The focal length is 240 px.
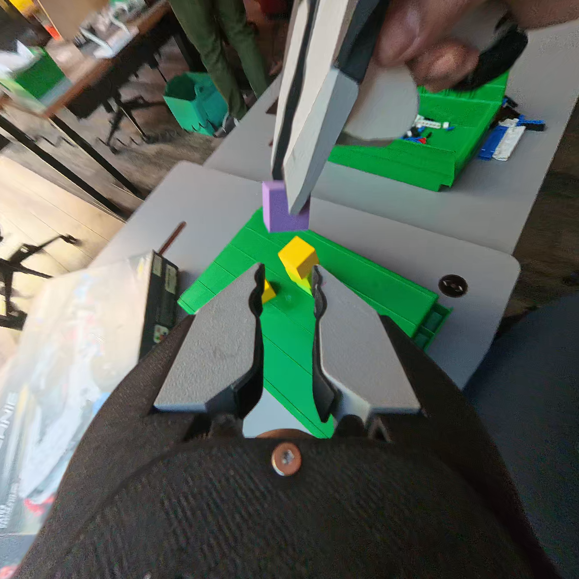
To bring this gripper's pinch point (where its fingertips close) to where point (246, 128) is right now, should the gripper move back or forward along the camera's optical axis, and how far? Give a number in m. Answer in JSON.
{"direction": "forward", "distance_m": 0.576}

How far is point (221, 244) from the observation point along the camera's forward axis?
495 mm

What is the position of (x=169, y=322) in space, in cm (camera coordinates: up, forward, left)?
(-5.9, 42.8, 21.2)

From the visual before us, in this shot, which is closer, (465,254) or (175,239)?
(465,254)

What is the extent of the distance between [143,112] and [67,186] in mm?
1011

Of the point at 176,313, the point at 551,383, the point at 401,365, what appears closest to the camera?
the point at 401,365

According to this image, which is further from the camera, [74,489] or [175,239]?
[175,239]

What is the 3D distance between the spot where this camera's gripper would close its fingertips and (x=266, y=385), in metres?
0.160

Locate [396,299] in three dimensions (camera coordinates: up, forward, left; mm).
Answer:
(-11, 257, -113)

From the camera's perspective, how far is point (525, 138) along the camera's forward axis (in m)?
0.477

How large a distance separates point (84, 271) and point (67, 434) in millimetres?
277

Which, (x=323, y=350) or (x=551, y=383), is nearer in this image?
(x=323, y=350)

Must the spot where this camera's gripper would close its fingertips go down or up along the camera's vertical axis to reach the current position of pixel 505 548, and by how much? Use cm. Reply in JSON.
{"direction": "down", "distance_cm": 5.8}

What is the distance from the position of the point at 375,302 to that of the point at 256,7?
13.003 feet

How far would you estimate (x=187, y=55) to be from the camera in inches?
70.34

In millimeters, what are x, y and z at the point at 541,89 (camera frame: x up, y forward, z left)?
(423, 513, -532)

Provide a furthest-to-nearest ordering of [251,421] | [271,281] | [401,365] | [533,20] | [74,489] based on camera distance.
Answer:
[251,421]
[271,281]
[533,20]
[401,365]
[74,489]

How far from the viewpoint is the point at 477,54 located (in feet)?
0.423

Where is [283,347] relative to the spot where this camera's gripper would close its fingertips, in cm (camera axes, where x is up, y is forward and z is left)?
(-7.9, 11.8, 0.7)

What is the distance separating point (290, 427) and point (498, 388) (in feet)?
0.787

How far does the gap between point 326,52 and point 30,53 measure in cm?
188.6

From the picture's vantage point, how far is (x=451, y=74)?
5.14 inches

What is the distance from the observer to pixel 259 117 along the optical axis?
0.733 m

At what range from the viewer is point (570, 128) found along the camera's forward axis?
1.201 metres

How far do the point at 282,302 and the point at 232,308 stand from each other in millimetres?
195

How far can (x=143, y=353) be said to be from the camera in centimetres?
36.3

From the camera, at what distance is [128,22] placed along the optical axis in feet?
4.200
